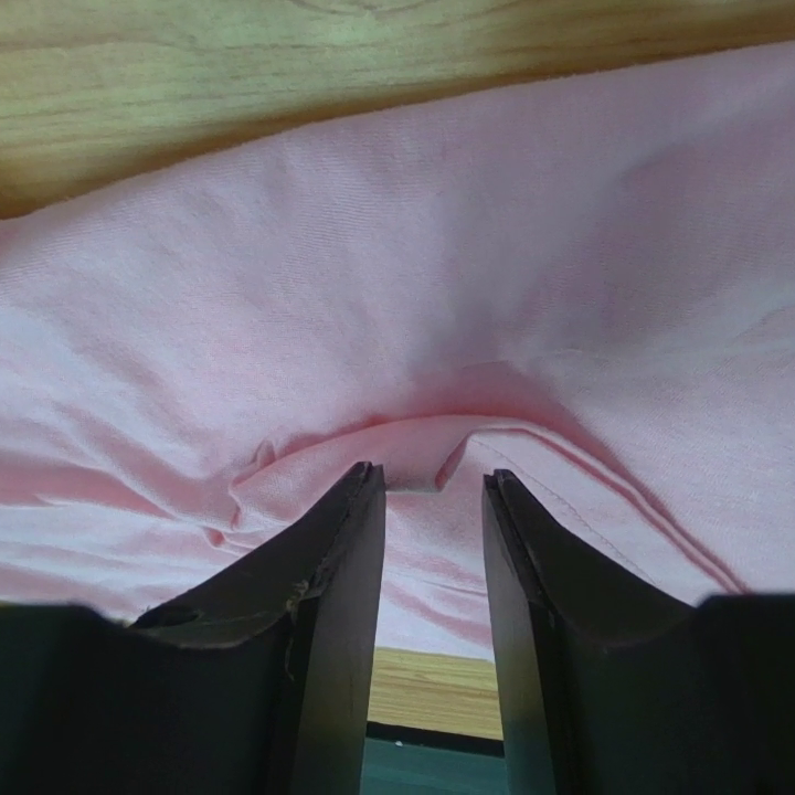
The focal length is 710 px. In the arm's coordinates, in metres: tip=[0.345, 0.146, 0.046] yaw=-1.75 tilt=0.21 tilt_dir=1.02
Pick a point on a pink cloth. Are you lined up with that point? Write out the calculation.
Pink cloth: at (732, 288)
Where the gripper would land: (452, 384)
Gap right in the image ≈ 0.053 m
Gap up in the image ≈ 0.039 m
Image right, in the arm's axes = (cos(yaw), sin(yaw)) = (cos(-1.75), sin(-1.75)) = (-0.178, -0.984)
Image up, in the arm's axes = (-sin(yaw), cos(yaw)) = (0.984, -0.178)
Move = gap right · image right + gap up · image up = 0.053 · (-0.178, -0.984) + 0.039 · (0.984, -0.178) = (0.029, -0.059) m
Target = tip + move = (0.345, 0.146) + (0.029, -0.059) = (0.374, 0.087) m
Length of the move = √(0.029² + (-0.059)²) = 0.066 m
Lined up (within 0.02 m)? 0.066 ≥ 0.02, so no
